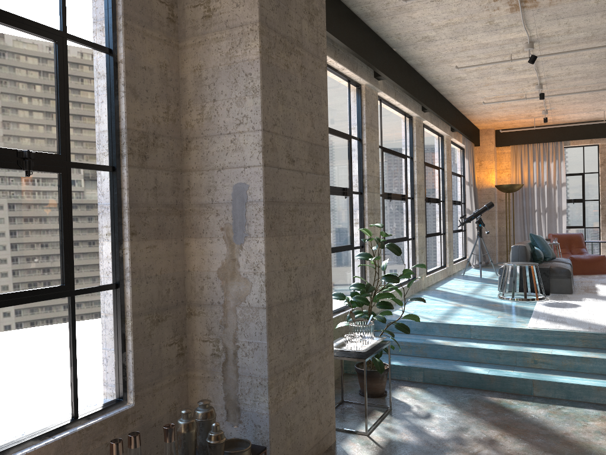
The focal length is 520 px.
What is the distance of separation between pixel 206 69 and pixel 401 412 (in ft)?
10.00

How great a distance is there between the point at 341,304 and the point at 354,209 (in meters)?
1.11

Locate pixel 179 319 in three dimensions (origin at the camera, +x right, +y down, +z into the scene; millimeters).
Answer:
(-744, 552, 3148)

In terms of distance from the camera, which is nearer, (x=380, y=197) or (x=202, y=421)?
(x=202, y=421)

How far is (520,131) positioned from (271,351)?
11.2 meters

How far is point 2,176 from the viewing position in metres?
2.26

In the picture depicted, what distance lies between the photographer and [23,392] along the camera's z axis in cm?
233

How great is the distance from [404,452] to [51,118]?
2.97 m

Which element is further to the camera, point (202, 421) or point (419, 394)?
point (419, 394)

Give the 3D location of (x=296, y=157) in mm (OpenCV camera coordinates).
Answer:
(-39, -438, 3303)

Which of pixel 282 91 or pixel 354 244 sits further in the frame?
pixel 354 244

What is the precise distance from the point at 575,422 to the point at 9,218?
4.06 metres

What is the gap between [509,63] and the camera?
7143 millimetres

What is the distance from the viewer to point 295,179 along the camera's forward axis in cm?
329

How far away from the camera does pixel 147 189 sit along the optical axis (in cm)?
293

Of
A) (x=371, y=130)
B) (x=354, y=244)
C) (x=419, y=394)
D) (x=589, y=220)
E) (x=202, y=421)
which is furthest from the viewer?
(x=589, y=220)

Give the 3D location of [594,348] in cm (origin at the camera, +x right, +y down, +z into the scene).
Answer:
(277, 114, 499)

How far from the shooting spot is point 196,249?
3.17 metres

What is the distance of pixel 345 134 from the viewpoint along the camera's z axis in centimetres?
570

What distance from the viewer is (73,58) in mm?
2590

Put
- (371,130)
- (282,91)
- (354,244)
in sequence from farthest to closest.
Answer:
(371,130) > (354,244) > (282,91)

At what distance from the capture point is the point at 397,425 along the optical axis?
4021 mm

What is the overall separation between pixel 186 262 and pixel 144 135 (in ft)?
2.61
